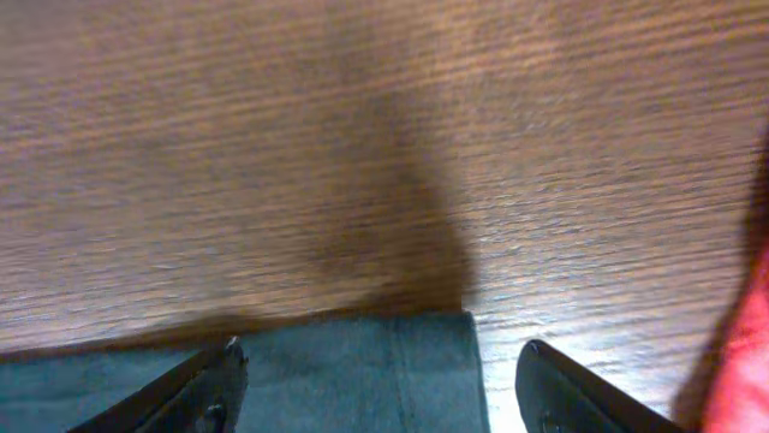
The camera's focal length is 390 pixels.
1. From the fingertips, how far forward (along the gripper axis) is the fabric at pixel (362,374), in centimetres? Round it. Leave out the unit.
1
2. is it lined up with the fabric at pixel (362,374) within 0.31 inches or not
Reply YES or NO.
NO
